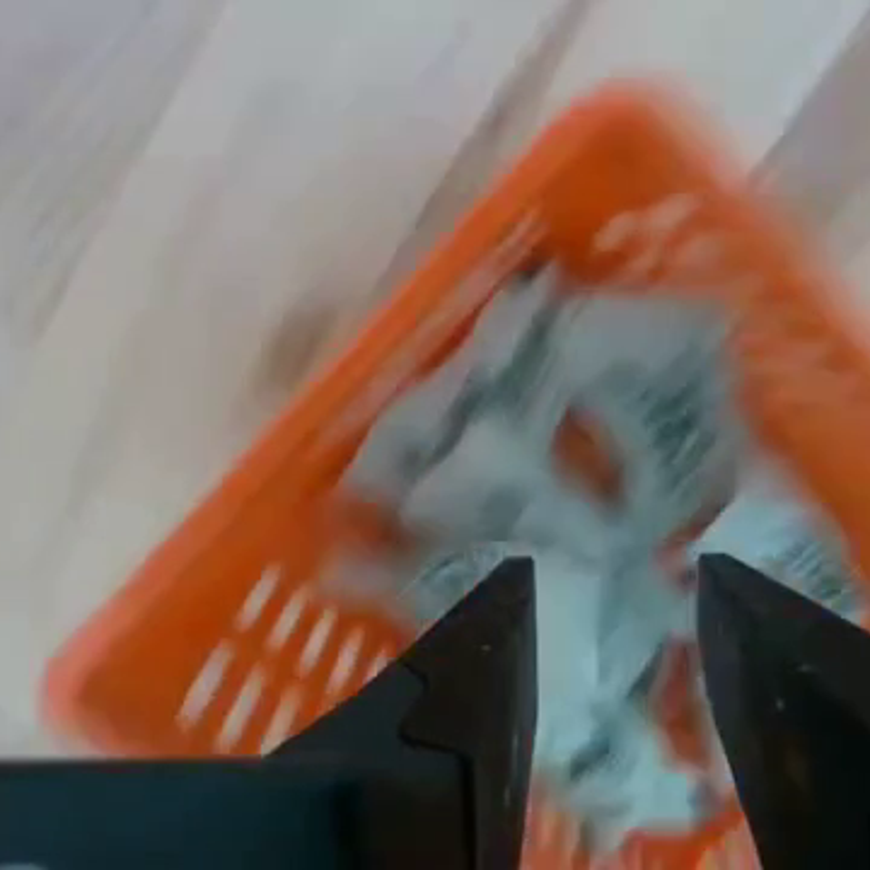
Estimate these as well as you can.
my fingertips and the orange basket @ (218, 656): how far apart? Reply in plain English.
Measured at the fingertips, my distance to the orange basket @ (218, 656) is 6.3 cm.
